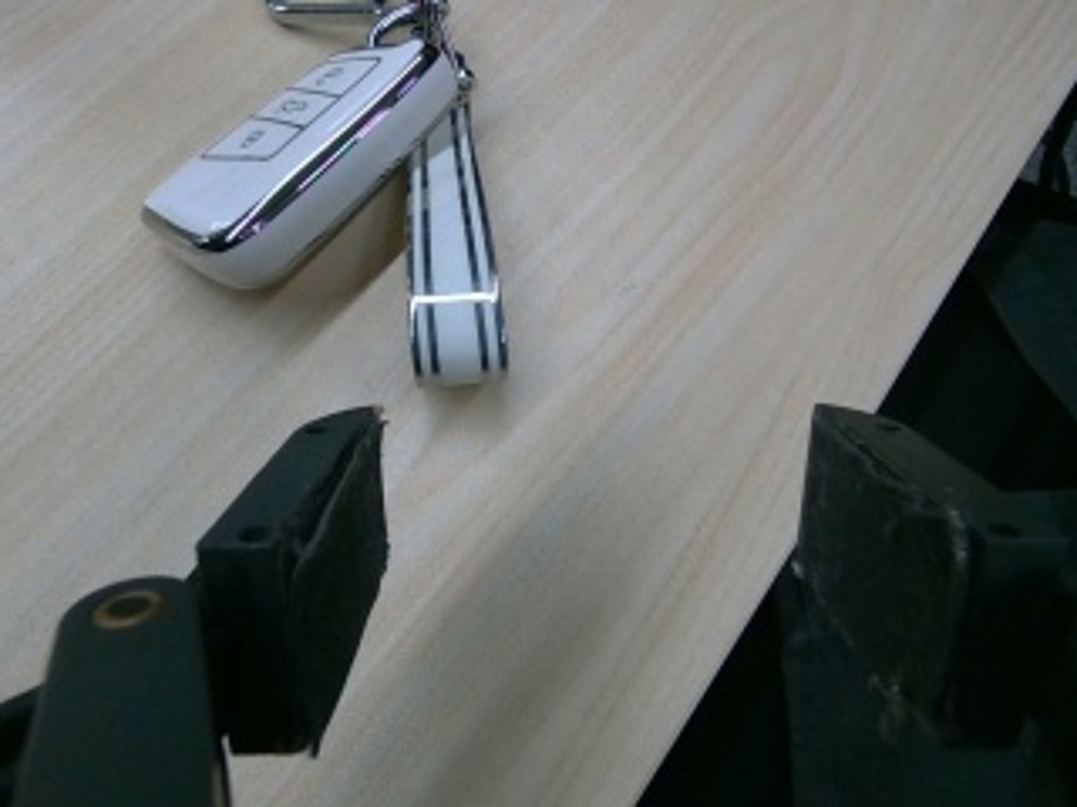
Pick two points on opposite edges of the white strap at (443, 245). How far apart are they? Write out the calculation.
Real size ≈ 1.6 cm
Endpoints: (408, 250), (489, 240)
Apparent size = √((489 - 408)² + (250 - 240)²) = 82 px
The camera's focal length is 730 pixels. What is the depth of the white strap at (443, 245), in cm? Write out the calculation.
Depth = focal length × real size / apparent size = 730 × 1.6 / 82 = 14.2 cm
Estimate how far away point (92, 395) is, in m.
0.150
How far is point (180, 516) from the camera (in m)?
0.141
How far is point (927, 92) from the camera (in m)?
0.187
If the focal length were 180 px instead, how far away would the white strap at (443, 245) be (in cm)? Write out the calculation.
Depth = focal length × real size / apparent size = 180 × 1.6 / 82 = 3.5 cm
